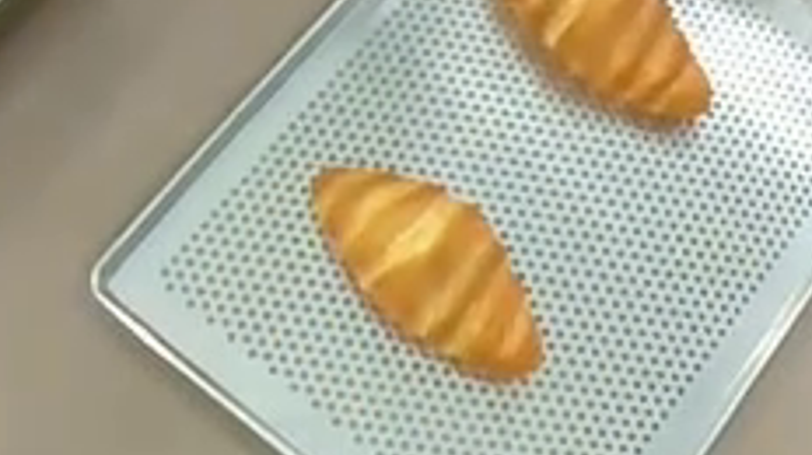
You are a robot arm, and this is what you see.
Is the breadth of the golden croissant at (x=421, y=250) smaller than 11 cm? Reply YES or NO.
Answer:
YES
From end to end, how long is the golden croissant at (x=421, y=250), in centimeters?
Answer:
14.3 cm
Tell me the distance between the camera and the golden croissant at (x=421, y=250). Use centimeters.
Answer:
61.9 cm
